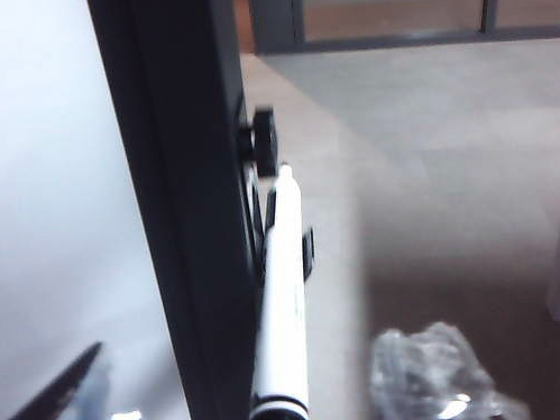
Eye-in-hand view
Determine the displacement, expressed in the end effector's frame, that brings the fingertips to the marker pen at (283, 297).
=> right 0.6 centimetres / down 3.5 centimetres / forward 4.4 centimetres
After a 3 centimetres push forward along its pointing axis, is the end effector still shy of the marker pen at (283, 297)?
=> yes
